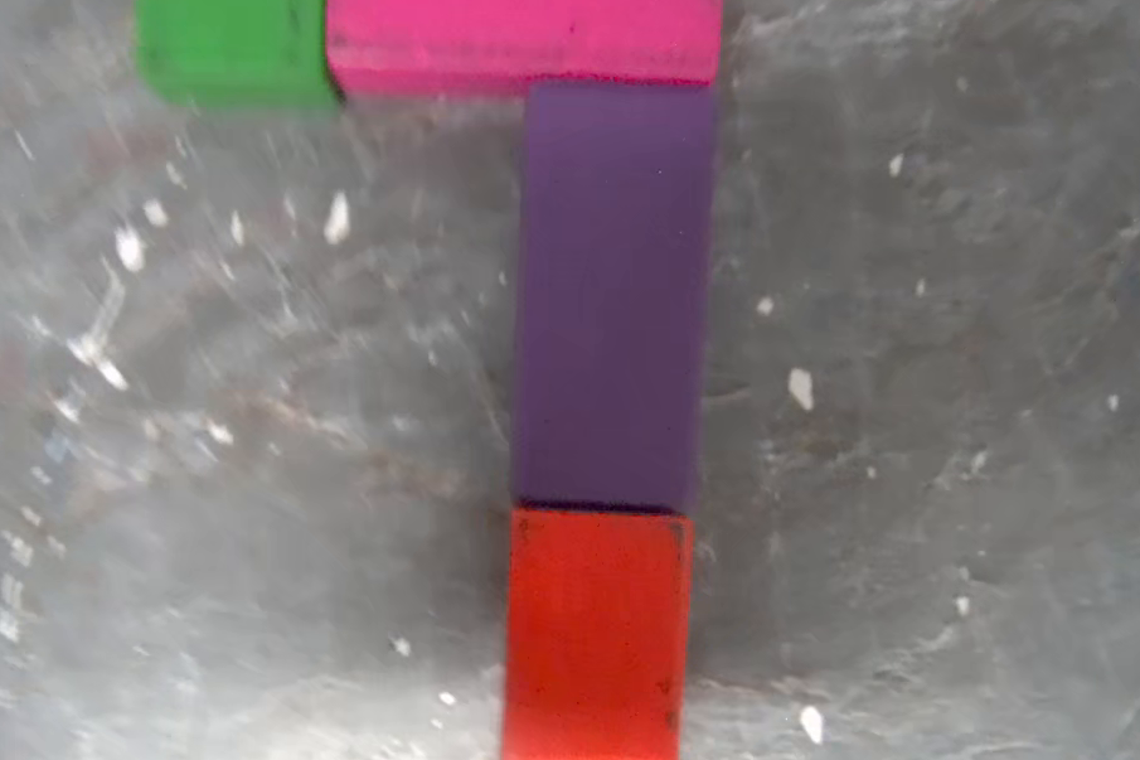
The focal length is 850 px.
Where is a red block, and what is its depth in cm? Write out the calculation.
Pixel: (595, 566)
Opposite edges: (505, 701), (679, 710)
Apparent size = √((679 - 505)² + (710 - 701)²) = 174 px
Real size ≈ 2.8 cm
Depth = focal length × real size / apparent size = 850 × 2.8 / 174 = 13.7 cm
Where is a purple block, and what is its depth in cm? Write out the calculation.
Pixel: (620, 146)
Opposite edges: (516, 291), (705, 300)
Apparent size = √((705 - 516)² + (300 - 291)²) = 189 px
Real size ≈ 3.0 cm
Depth = focal length × real size / apparent size = 850 × 3.0 / 189 = 13.5 cm
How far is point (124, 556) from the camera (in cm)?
15.2
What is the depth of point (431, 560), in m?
0.152
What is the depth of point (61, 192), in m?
0.146
